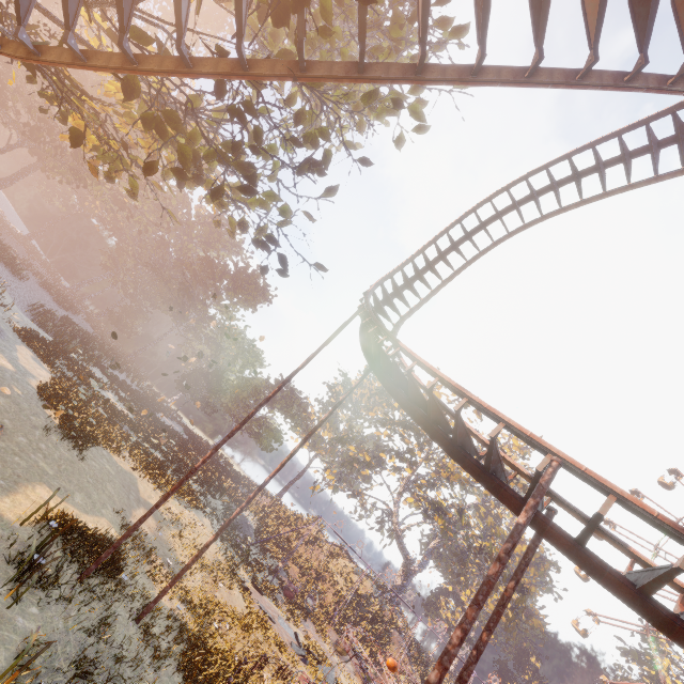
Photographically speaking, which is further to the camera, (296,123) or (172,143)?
(172,143)

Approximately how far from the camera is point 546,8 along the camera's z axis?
5078 millimetres

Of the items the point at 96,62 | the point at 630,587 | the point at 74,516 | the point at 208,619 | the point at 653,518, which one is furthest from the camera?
the point at 208,619

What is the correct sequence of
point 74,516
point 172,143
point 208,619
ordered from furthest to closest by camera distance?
point 208,619 > point 74,516 > point 172,143

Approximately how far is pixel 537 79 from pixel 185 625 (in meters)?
17.3

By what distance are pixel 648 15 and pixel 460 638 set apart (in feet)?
31.6

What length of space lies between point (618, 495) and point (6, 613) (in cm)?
1141

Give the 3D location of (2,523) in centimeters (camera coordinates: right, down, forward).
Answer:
(-858, 458, 865)

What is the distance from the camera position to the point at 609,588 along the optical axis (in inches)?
211

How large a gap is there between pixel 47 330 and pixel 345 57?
36.3m

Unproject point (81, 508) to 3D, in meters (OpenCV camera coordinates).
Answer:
(-9.31, 5.95, 12.23)

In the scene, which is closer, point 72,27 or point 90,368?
point 72,27

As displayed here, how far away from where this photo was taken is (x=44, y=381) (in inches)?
744

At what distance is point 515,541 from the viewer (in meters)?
5.19

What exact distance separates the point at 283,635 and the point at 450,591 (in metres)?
56.4

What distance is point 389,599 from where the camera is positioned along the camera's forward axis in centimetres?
4138

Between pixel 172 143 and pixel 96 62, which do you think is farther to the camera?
pixel 172 143

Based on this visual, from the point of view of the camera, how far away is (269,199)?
11.0m

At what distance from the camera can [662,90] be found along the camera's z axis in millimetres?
5969

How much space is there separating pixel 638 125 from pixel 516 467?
526 inches

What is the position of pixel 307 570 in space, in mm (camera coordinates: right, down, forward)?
(-3783, 24853, 37250)

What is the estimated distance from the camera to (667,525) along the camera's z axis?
189 inches

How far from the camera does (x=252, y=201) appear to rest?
36.1 feet
